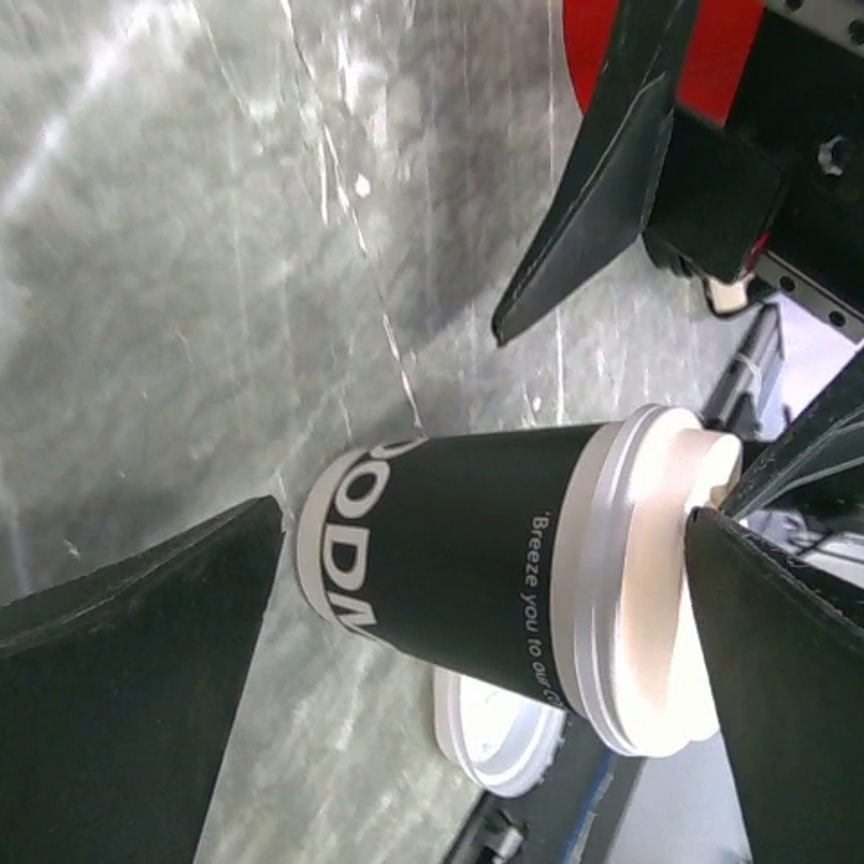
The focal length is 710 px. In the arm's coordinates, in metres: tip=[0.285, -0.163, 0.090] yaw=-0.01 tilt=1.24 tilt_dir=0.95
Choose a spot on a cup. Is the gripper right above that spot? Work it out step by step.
Cup: at (515, 558)
Spot straight below the gripper: (223, 498)
Offset right in the image ≈ 0.017 m
Offset up in the image ≈ -0.011 m
Image right, in the arm's axes = (cos(yaw), sin(yaw)) = (cos(-0.01), sin(-0.01)) = (1.000, -0.010)
Image up, in the arm's axes = (-sin(yaw), cos(yaw)) = (0.010, 1.000)
Move = offset right × image right + offset up × image up = 0.017 × (1.000, -0.010) + (-0.011) × (0.010, 1.000) = (0.017, -0.011) m
New position = tip + move = (0.285, -0.163) + (0.017, -0.011) = (0.302, -0.174) m
Distance to move = √(0.017² + (-0.011)²) = 0.02025 m
Lined up (within 0.02 m)? 0.02025 ≥ 0.02, so no
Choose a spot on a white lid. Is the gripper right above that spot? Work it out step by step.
White lid: at (503, 737)
Spot straight below the gripper: (223, 498)
Offset right in the image ≈ 0.138 m
Offset up in the image ≈ -0.113 m
Image right, in the arm's axes = (cos(yaw), sin(yaw)) = (cos(-0.01), sin(-0.01)) = (1.000, -0.010)
Image up, in the arm's axes = (-sin(yaw), cos(yaw)) = (0.010, 1.000)
Move = offset right × image right + offset up × image up = 0.138 × (1.000, -0.010) + (-0.113) × (0.010, 1.000) = (0.137, -0.114) m
New position = tip + move = (0.285, -0.163) + (0.137, -0.114) = (0.422, -0.277) m
Distance to move = √(0.137² + (-0.114)²) = 0.178 m
Lined up (within 0.02 m)? 0.178 ≥ 0.02, so no
